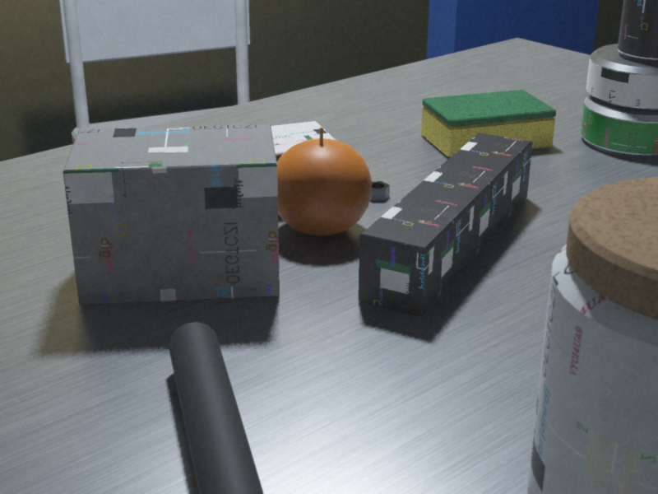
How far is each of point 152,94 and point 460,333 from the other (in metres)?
2.47

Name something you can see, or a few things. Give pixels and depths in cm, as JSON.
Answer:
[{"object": "box", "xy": [173, 213], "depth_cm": 53.9}]

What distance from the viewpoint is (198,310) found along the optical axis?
1.814 feet

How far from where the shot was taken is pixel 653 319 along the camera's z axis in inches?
10.85

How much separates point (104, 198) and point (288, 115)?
359 mm

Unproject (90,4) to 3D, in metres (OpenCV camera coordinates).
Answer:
(-0.509, -0.518, 2.109)

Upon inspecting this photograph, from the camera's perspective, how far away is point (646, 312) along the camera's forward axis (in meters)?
0.28

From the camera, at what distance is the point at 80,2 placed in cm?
209.9

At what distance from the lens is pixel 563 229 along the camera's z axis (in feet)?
2.14

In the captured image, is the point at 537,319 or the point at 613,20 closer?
the point at 537,319

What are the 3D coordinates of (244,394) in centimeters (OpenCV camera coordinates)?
(-4.1, 7.2, 47.9)

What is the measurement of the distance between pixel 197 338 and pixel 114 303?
0.10m

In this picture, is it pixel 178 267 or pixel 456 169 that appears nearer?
pixel 178 267

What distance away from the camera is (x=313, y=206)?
0.61 meters

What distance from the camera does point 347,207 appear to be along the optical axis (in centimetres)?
61.4

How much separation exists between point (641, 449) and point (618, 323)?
0.04 meters

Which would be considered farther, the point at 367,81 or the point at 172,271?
the point at 367,81

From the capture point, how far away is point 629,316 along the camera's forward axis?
0.28m
